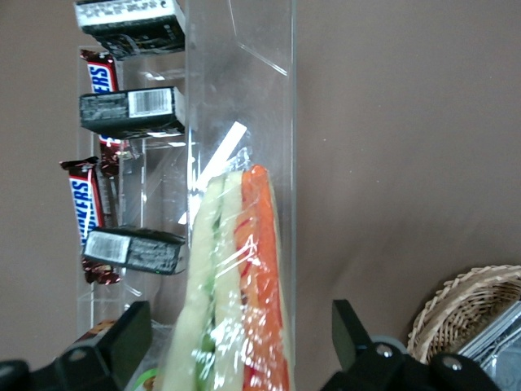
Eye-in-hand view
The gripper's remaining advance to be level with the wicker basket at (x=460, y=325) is 168 millimetres.
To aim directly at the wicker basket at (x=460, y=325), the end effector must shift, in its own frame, down.
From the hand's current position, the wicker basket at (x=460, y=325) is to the right.
